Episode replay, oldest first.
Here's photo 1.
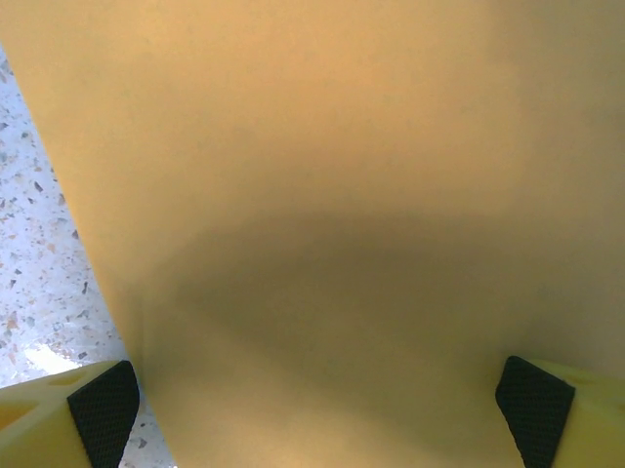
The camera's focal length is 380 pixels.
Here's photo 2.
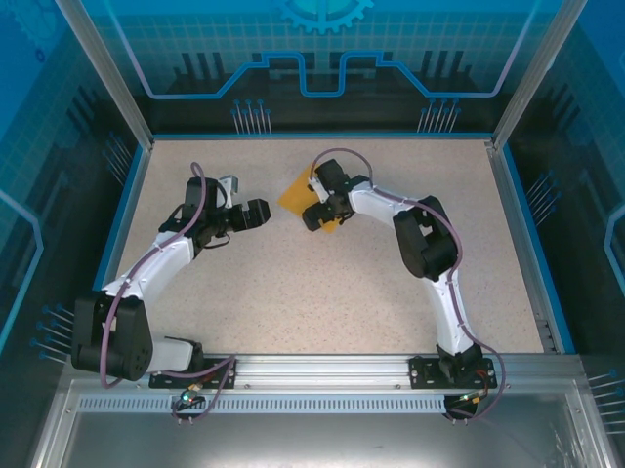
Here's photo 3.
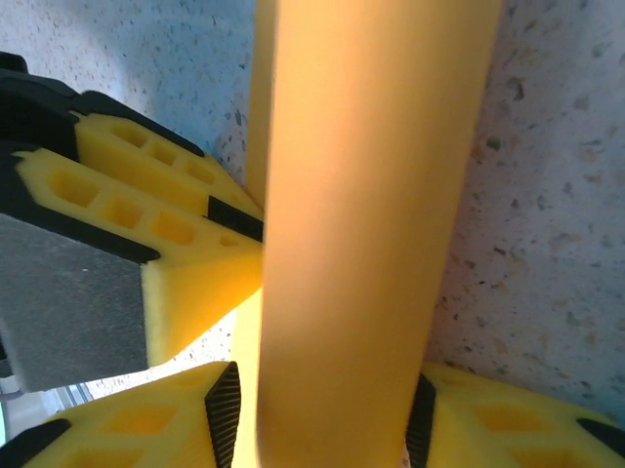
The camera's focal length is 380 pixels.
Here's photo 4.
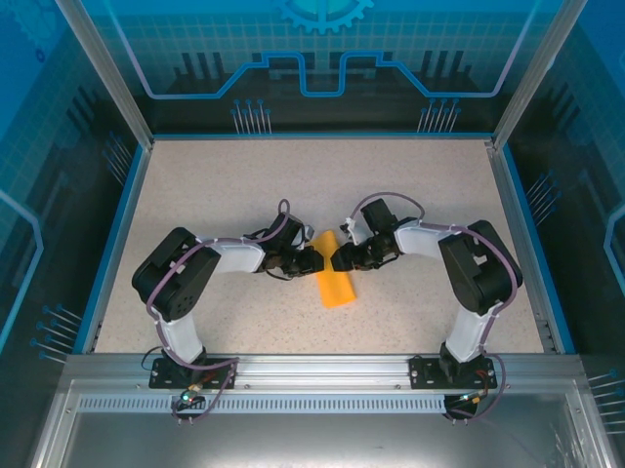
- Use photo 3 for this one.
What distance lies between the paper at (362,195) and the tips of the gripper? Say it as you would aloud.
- five centimetres
